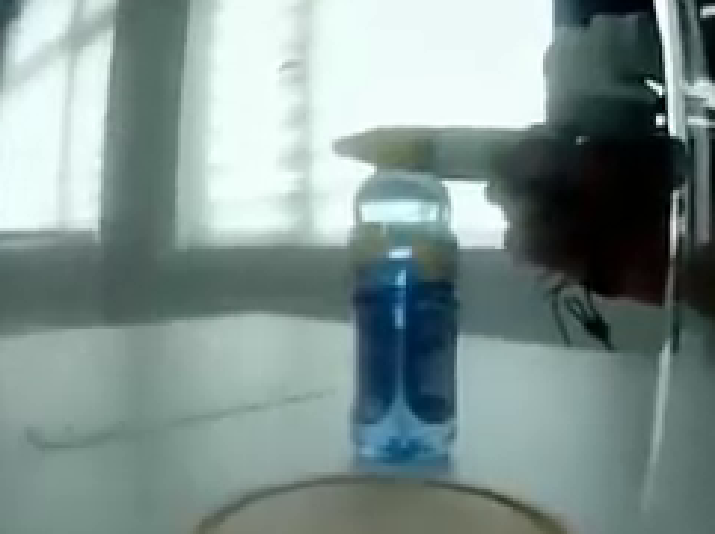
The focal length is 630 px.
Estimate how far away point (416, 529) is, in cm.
27.1
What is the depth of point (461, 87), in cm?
154.3
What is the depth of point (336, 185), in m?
1.84
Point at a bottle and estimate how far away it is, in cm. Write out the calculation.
Pixel: (399, 241)
Opposite edges: (354, 317), (455, 317)
Apparent span = 455 - 354 = 101 px
Actual span: about 6.4 cm
Depth = focal length * actual span / apparent span = 630 * 6.4 / 101 = 39.9 cm
